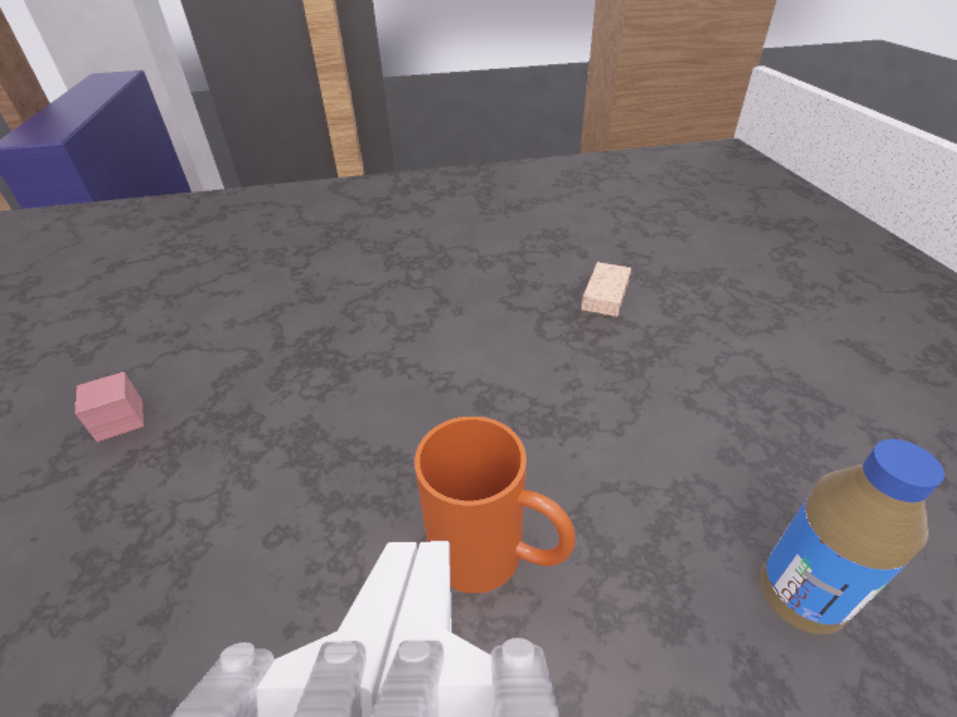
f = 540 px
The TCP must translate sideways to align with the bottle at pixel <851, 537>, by 21 cm to the right.
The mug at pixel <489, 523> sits 19 cm from the gripper's fingertips.
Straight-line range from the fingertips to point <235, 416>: 43 cm.
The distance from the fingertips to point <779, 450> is 43 cm.
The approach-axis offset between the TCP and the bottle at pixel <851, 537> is 16 cm.
